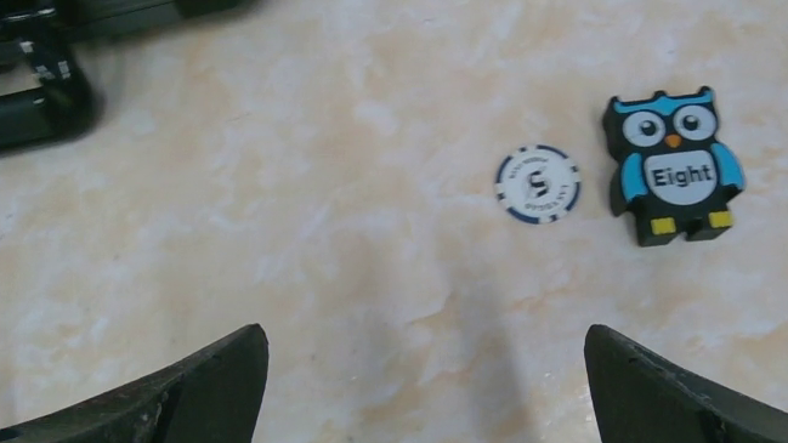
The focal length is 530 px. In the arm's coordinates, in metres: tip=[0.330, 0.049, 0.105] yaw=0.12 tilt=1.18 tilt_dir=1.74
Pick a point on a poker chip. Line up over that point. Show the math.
Poker chip: pixel (539, 183)
Going straight down, the gripper lands at: (451, 373)
Error right in the image ≈ 0.043 m
Error up in the image ≈ 0.089 m
Image right, in the arm's axes = (cos(yaw), sin(yaw)) = (cos(0.12), sin(0.12)) = (0.993, 0.120)
Image up, in the arm's axes = (-sin(yaw), cos(yaw)) = (-0.120, 0.993)
Move = error right * image right + error up * image up = 0.043 * (0.993, 0.120) + 0.089 * (-0.120, 0.993) = (0.032, 0.094) m
Goal = tip + move = (0.330, 0.049) + (0.032, 0.094) = (0.362, 0.143) m
Distance to move = sqrt(0.032^2 + 0.094^2) = 0.099 m
Lined up to begin with (within 0.02 m)? 0.099 >= 0.02, so no
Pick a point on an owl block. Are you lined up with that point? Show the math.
Owl block: pixel (673, 165)
Going straight down, the gripper lands at: (451, 373)
Error right in the image ≈ 0.100 m
Error up in the image ≈ 0.089 m
Image right, in the arm's axes = (cos(yaw), sin(yaw)) = (cos(0.12), sin(0.12)) = (0.993, 0.120)
Image up, in the arm's axes = (-sin(yaw), cos(yaw)) = (-0.120, 0.993)
Move = error right * image right + error up * image up = 0.100 * (0.993, 0.120) + 0.089 * (-0.120, 0.993) = (0.089, 0.100) m
Goal = tip + move = (0.330, 0.049) + (0.089, 0.100) = (0.419, 0.149) m
Distance to move = sqrt(0.089^2 + 0.100^2) = 0.134 m
Lined up (within 0.02 m)? 0.134 >= 0.02, so no
